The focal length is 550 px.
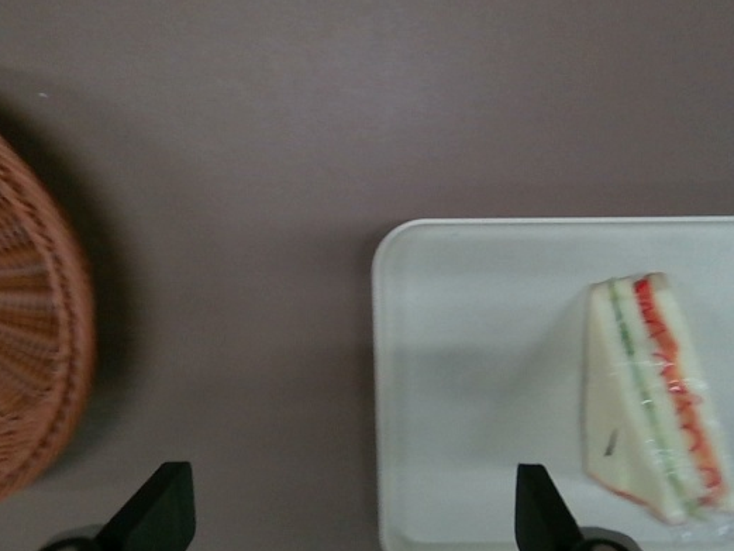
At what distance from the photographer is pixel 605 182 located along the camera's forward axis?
0.338 metres

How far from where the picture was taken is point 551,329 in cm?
36.0

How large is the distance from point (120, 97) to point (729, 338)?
42.5 cm

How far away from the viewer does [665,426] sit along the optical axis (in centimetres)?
28.9

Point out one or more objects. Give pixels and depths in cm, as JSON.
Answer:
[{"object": "sandwich", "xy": [652, 393], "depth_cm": 29.9}, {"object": "cream tray", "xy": [481, 372], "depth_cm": 37.2}, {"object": "reddish-brown wicker basket", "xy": [9, 316], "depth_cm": 37.4}]

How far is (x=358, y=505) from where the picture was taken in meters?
0.404

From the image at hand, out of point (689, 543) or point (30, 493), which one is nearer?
point (689, 543)

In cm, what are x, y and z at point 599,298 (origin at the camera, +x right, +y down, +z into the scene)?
(15.1, 1.5, 34.5)

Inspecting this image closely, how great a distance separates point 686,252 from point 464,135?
0.535ft

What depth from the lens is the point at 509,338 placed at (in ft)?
1.196

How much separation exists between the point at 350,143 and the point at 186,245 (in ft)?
0.418

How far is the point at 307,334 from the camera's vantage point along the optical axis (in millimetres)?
377

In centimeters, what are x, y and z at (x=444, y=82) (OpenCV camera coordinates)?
(4.8, -11.7, 33.4)

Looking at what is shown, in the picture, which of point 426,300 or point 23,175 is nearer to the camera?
point 23,175

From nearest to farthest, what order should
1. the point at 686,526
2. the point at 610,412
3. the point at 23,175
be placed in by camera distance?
the point at 686,526
the point at 23,175
the point at 610,412

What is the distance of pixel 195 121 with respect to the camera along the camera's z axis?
1.152ft

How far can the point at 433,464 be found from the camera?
39.0 cm

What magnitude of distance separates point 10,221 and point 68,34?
0.121 meters
